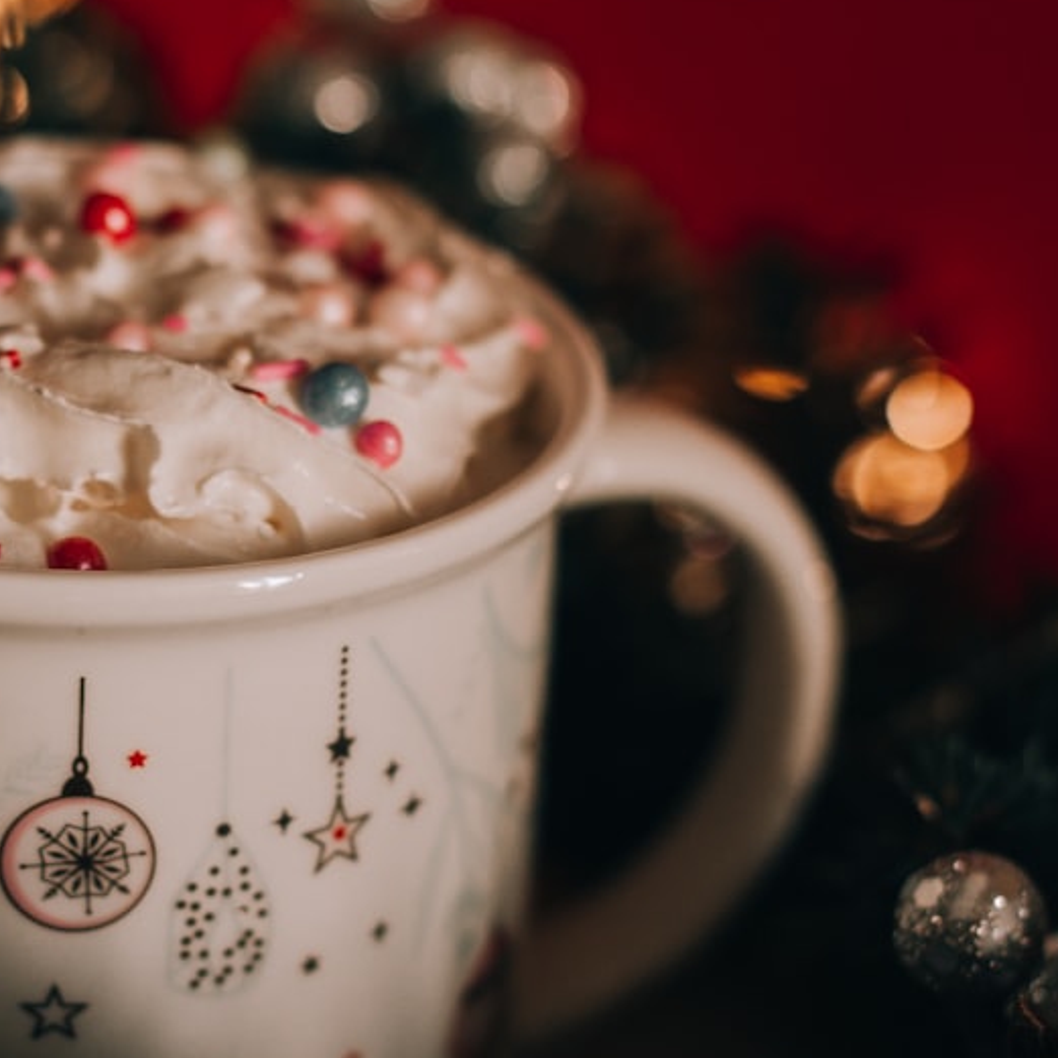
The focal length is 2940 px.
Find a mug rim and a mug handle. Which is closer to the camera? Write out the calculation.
Mug rim: pixel (7, 589), depth ≈ 22.0 cm
Mug handle: pixel (748, 740), depth ≈ 28.6 cm
Comparison: 22.0 < 28.6
Closer: mug rim
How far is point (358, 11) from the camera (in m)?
0.362
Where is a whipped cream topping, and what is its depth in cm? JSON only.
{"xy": [61, 358], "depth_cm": 24.5}
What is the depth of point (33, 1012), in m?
0.236
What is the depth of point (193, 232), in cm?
27.0
